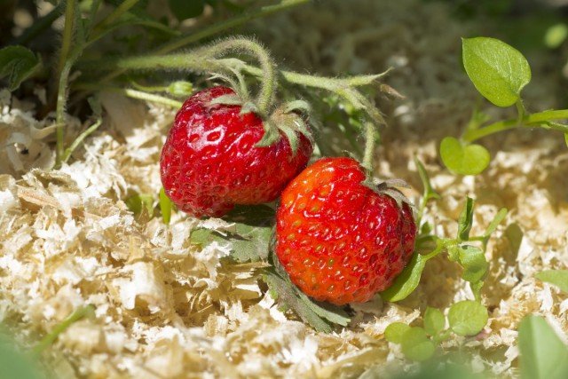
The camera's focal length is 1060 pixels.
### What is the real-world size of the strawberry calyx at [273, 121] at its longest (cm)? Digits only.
2.1

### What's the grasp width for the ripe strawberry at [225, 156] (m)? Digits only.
0.030

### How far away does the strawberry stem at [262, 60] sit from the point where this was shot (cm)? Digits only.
21.6

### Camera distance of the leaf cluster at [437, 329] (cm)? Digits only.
20.9

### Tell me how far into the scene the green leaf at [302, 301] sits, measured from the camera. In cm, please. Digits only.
21.8

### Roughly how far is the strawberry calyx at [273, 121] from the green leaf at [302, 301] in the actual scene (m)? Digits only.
0.038

